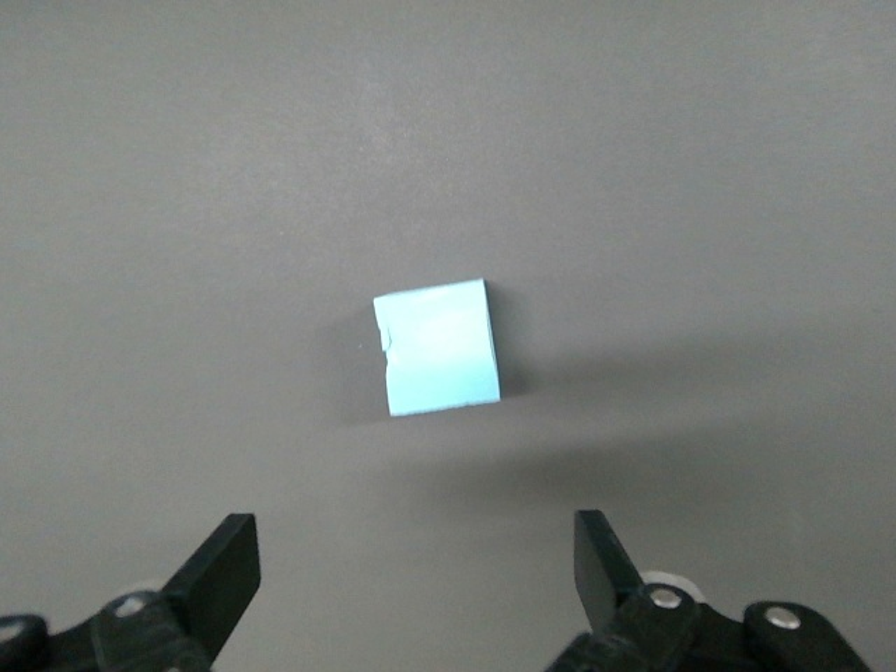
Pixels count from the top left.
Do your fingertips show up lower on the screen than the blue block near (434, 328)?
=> Yes.
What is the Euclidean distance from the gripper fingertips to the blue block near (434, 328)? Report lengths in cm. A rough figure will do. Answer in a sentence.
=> The Euclidean distance from the gripper fingertips to the blue block near (434, 328) is 13cm.
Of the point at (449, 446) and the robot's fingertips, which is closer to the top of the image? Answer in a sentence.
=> The point at (449, 446) is closer to the top edge than the robot's fingertips.
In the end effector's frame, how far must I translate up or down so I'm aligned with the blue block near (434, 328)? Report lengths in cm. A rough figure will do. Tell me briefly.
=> Shift 6cm up.
